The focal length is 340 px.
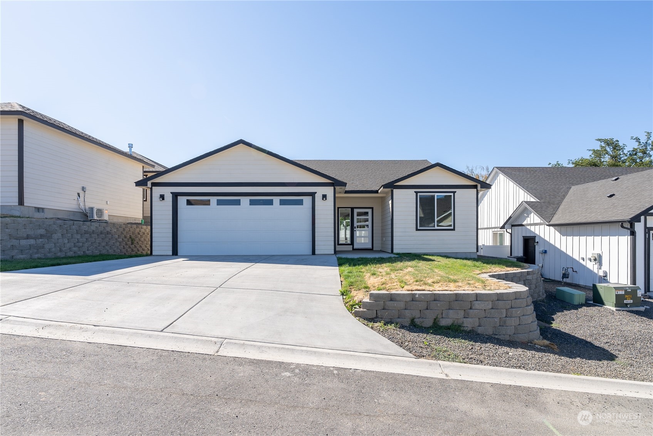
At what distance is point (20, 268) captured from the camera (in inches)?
337

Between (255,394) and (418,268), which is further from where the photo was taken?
(418,268)

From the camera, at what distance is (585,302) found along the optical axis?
427 inches

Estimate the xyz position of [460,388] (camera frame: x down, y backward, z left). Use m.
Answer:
(1.93, -3.87, -1.52)

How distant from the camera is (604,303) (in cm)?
1043

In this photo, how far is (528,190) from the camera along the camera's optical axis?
17.8 m

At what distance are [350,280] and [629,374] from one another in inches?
190

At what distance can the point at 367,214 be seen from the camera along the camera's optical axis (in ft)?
53.0

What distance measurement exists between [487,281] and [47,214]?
14.9m

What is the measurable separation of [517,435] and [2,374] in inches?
201

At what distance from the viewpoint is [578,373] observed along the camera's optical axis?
4.83 metres

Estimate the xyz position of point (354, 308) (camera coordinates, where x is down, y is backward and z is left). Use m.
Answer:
(1.61, -6.07, -0.50)

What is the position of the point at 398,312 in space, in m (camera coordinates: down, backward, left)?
(1.63, -5.91, -1.25)

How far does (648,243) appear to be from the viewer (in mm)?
11656

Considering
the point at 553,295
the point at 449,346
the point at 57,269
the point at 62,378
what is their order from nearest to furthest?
the point at 62,378 < the point at 449,346 < the point at 57,269 < the point at 553,295

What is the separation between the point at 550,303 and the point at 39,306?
12854 millimetres

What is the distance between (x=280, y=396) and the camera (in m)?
3.41

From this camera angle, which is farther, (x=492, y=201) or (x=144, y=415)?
(x=492, y=201)

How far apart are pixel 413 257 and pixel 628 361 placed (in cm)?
645

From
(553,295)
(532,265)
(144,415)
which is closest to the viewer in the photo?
(144,415)

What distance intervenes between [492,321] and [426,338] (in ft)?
5.24

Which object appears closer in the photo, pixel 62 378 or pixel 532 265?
pixel 62 378

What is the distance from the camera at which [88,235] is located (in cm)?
1350
